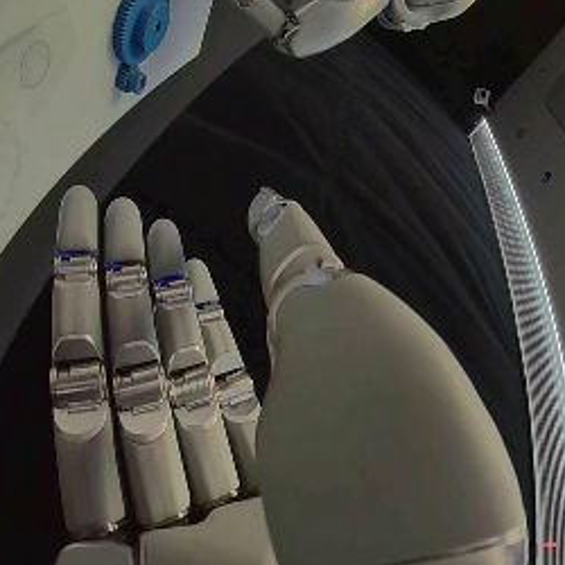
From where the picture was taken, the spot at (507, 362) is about 1.301 m away.
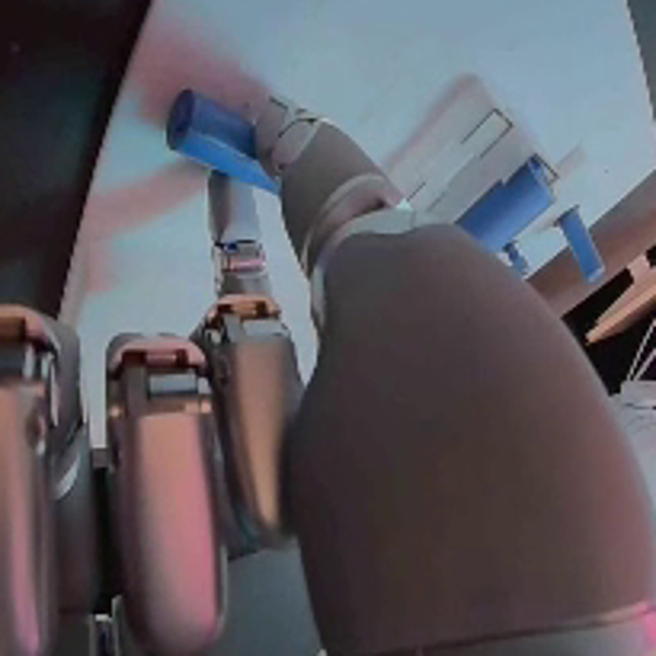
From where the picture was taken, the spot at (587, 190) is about 0.265 m away.
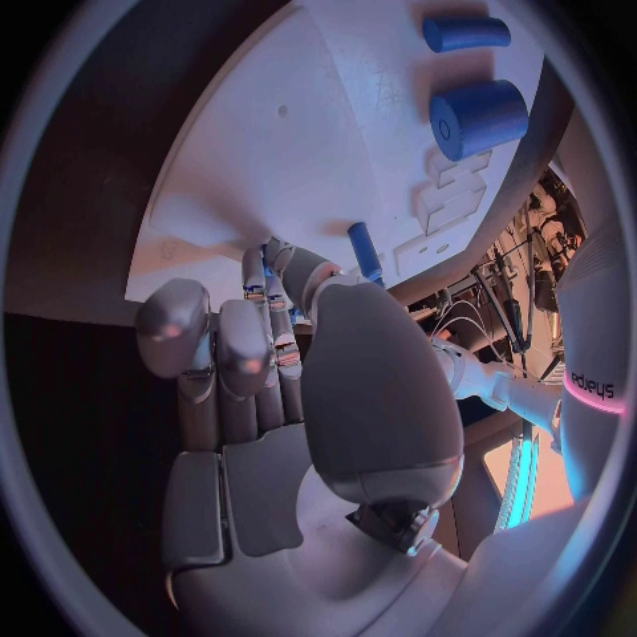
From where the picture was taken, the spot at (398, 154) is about 0.095 m away.
